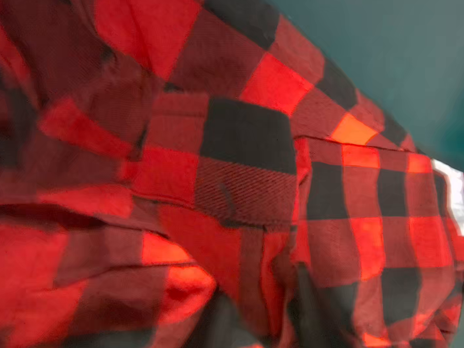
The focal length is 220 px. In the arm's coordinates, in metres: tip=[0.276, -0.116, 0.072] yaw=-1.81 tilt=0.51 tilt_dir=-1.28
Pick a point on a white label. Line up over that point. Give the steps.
White label: at (463, 217)
Spot straight below the gripper: (263, 281)
Offset right in the image ≈ 0.261 m
Offset up in the image ≈ -0.045 m (measured parallel to the ground, though from here the point appears above the landing spot)
Image right, in the arm's axes = (cos(yaw), sin(yaw)) = (cos(-1.81), sin(-1.81)) = (-0.237, -0.972)
Image up, in the arm's axes = (-sin(yaw), cos(yaw)) = (0.972, -0.237)
Move = offset right × image right + offset up × image up = 0.261 × (-0.237, -0.972) + (-0.045) × (0.972, -0.237) = (-0.106, -0.243) m
Goal = tip + move = (0.276, -0.116) + (-0.106, -0.243) = (0.170, -0.359) m
Distance to move = √((-0.106)² + (-0.243)²) = 0.265 m
Lined up to begin with (within 0.02 m)? 0.265 ≥ 0.02, so no
